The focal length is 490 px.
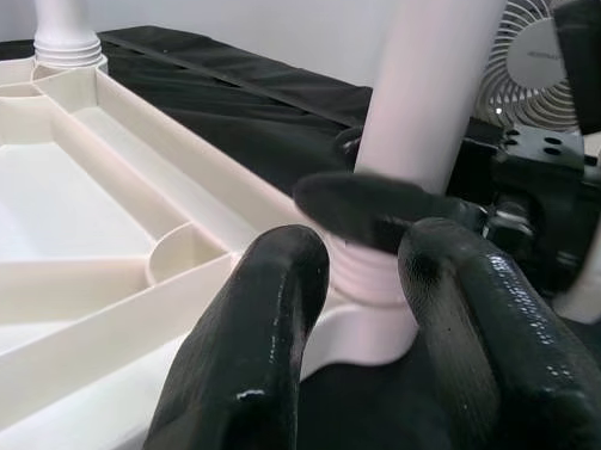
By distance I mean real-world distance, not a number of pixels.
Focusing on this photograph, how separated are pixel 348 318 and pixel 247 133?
228 mm

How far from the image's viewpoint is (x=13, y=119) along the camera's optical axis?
12.12 inches

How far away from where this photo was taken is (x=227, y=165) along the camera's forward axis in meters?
0.256

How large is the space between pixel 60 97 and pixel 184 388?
0.341m

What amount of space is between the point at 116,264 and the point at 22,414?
6.0 centimetres

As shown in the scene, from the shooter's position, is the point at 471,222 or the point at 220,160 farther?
the point at 220,160

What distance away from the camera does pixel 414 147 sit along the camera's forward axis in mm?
171

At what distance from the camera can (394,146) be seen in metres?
0.174

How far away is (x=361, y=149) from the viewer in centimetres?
18.9

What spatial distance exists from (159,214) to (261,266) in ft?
0.580

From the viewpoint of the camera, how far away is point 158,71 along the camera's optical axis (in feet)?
1.551

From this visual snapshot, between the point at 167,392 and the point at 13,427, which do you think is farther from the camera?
the point at 13,427

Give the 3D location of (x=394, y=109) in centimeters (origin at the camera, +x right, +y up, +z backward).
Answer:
(3.3, 4.1, -17.0)

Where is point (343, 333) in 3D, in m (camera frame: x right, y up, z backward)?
(0.017, -0.044, -0.196)

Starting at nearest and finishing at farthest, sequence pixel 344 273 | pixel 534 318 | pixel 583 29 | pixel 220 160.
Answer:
pixel 534 318 < pixel 583 29 < pixel 344 273 < pixel 220 160

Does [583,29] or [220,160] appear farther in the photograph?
[220,160]

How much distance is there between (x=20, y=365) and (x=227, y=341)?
11.4 centimetres

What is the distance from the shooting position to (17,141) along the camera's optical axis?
31.2cm

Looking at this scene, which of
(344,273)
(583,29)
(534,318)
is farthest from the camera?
(344,273)

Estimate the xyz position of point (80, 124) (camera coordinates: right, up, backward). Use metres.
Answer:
(-0.133, 0.061, -0.298)

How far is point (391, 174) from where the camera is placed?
178mm

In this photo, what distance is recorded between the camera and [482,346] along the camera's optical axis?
0.063m

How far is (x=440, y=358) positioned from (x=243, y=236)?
16.9cm
